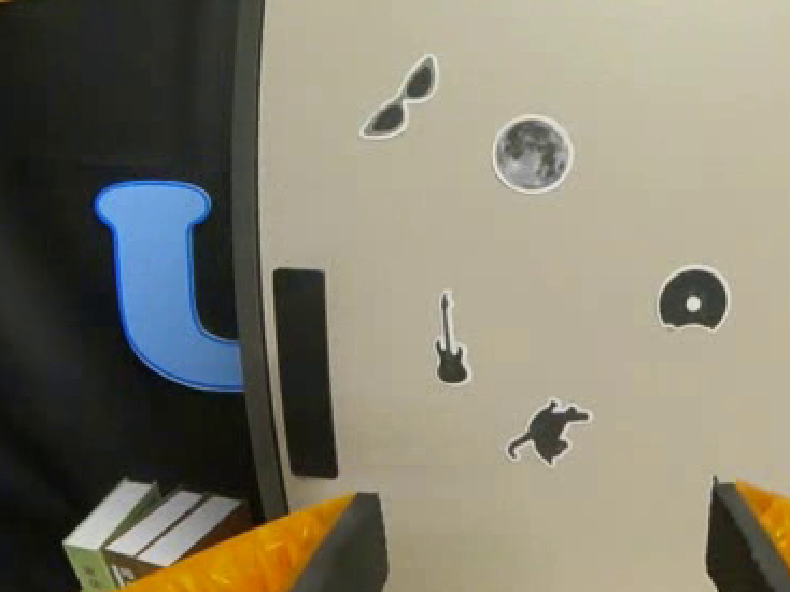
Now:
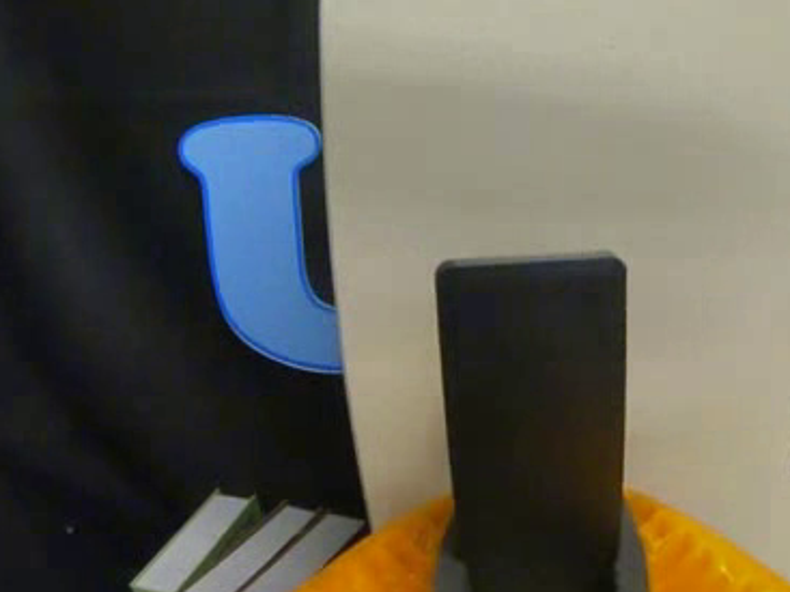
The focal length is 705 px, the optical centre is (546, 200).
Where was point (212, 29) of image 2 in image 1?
[122, 105]
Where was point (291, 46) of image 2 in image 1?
[189, 126]
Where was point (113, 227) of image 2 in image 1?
[37, 263]
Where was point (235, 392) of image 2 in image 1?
[136, 411]
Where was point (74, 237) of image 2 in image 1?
[5, 271]
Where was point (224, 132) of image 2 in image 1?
[133, 192]
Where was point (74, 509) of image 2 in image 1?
out of view
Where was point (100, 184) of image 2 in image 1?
[27, 227]
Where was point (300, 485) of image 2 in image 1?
[188, 478]
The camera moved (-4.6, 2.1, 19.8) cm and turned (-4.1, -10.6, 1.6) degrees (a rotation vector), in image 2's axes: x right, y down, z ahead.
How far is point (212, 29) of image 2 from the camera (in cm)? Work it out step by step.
Match in image 1: (122, 105)
Lens distortion: too large to triangulate
Depth by eye: about 63.1 cm
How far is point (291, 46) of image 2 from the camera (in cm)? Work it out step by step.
Match in image 1: (189, 126)
Lens distortion: too large to triangulate
Depth by eye: about 63.4 cm
